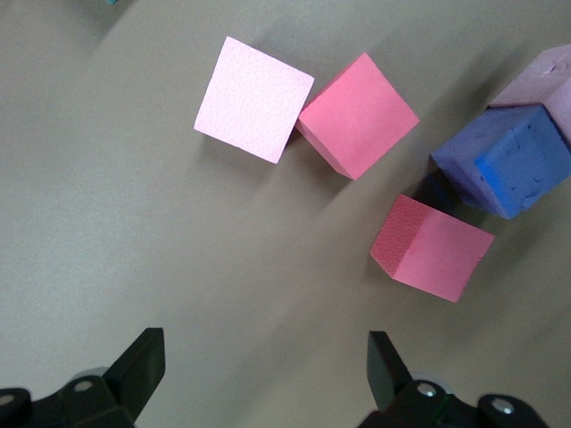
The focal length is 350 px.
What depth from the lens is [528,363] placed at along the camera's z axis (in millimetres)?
362

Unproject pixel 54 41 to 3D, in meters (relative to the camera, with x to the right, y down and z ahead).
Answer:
(-0.174, -0.131, 0.255)

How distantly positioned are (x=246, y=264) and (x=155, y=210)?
0.297ft

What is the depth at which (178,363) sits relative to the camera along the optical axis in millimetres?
330

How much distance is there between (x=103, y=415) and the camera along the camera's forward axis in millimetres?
88

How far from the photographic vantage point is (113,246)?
297mm

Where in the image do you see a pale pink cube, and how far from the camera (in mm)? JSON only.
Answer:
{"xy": [254, 99], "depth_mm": 217}

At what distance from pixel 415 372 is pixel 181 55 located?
0.365 meters

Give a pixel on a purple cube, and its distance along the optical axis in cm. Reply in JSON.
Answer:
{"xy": [512, 160], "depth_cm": 24.5}

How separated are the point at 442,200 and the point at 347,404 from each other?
22.8 cm

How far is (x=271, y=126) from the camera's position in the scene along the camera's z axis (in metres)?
0.221

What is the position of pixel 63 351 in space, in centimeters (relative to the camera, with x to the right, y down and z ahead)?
(-20.8, 12.4, 31.7)

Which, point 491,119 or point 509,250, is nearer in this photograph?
point 491,119

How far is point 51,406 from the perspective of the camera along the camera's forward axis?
0.103 m

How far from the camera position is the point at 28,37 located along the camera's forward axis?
0.831 ft

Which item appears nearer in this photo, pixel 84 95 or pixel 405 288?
pixel 84 95

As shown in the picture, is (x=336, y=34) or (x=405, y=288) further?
(x=405, y=288)

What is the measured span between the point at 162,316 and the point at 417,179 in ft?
0.856

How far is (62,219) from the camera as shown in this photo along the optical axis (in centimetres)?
28.8
